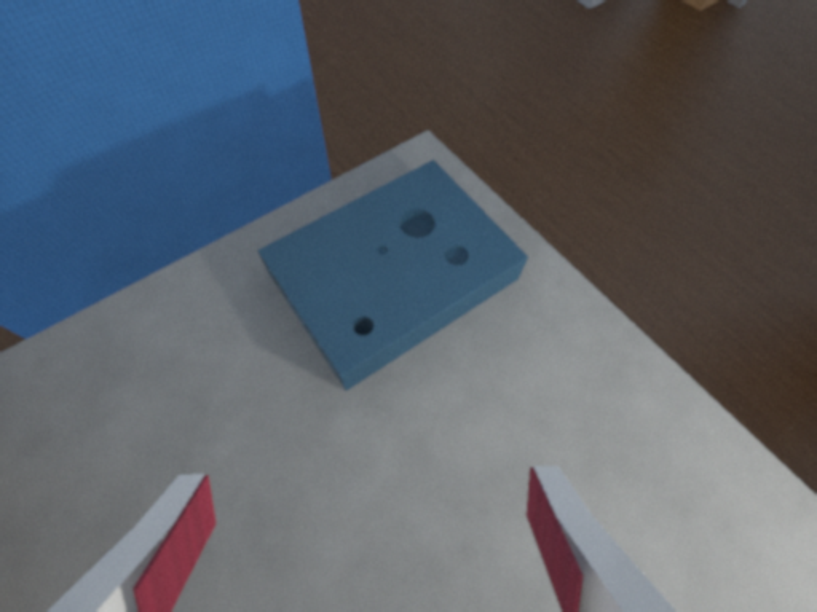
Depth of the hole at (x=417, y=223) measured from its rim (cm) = 1.5
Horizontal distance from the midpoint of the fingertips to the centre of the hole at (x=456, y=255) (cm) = 24.9
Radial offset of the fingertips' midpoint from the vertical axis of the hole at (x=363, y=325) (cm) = 16.4
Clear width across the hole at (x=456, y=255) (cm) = 2.5
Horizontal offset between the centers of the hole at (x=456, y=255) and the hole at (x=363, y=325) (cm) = 11.9
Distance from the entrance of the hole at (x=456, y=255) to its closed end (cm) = 0.7
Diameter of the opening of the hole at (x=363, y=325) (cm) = 2.0
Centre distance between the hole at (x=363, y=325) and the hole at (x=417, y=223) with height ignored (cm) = 12.8
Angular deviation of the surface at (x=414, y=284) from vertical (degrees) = 90
